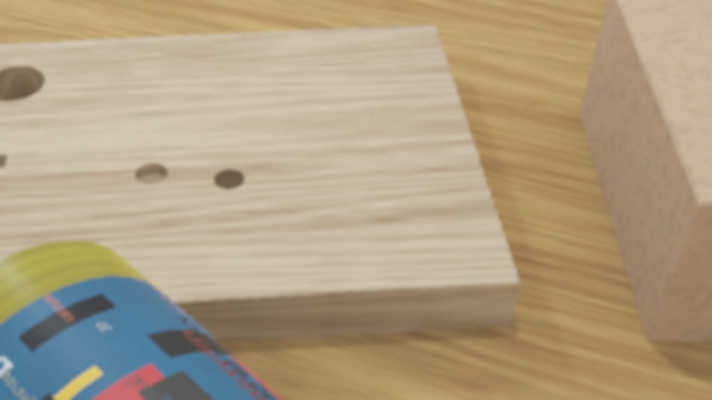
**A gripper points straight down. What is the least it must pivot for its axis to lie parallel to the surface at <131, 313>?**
63°.

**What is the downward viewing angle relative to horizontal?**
42°.

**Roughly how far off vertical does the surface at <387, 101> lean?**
90°.

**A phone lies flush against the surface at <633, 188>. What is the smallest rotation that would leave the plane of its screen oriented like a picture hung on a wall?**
0°.

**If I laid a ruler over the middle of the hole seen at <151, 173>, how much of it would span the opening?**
10 millimetres.

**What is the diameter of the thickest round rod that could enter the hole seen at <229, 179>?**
10 millimetres.

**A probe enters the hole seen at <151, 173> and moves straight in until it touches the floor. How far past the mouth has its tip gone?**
4 millimetres.

